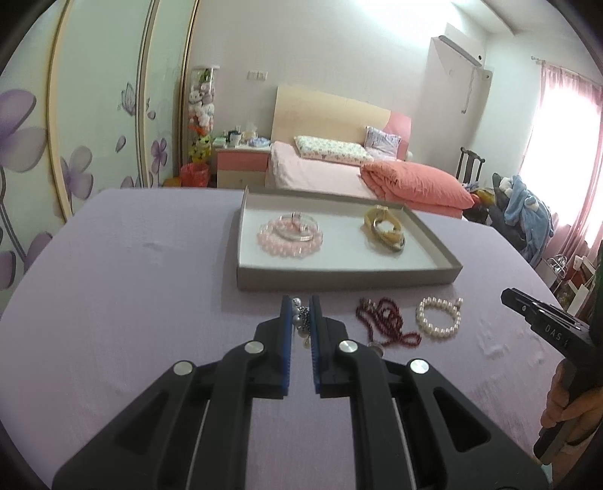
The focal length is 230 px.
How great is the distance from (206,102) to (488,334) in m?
2.187

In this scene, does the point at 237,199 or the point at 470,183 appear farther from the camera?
the point at 470,183

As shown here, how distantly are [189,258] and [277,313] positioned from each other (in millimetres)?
134

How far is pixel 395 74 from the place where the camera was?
179.4 cm

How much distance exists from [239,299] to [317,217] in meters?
0.221

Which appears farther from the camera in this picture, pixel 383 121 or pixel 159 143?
pixel 383 121

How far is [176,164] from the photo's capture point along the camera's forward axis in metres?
1.849

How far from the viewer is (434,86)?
188.7 cm

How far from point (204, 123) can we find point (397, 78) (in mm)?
1999

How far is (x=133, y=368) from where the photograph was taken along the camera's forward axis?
5.66 inches

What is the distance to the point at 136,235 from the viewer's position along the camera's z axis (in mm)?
284

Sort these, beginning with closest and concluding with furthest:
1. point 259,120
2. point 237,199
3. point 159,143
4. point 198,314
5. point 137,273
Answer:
point 198,314, point 137,273, point 237,199, point 159,143, point 259,120

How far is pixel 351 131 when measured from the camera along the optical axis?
6.820 ft

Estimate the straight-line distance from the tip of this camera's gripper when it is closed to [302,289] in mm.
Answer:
128

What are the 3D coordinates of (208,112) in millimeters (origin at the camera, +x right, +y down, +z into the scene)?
(-800, -1151, 1648)

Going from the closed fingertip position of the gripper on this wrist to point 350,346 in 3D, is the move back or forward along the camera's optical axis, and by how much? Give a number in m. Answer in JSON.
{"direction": "back", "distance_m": 0.058}

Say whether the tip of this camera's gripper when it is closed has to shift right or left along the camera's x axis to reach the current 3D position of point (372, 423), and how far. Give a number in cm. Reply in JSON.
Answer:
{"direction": "right", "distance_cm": 1.7}

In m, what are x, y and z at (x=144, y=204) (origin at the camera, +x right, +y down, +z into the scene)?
(-0.287, -0.076, 0.352)

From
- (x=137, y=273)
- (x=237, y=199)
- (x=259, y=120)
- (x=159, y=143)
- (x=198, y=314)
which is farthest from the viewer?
(x=259, y=120)

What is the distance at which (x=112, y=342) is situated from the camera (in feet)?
0.507

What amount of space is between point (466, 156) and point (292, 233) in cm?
283.5

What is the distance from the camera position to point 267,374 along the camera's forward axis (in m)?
0.065

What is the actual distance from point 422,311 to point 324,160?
1.723 metres

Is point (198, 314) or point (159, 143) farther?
point (159, 143)

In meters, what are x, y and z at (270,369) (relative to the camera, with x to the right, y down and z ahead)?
(-0.010, 0.040, 0.067)

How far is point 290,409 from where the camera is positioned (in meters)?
0.153

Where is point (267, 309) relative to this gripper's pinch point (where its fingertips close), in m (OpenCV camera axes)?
(-0.034, 0.030, 0.101)
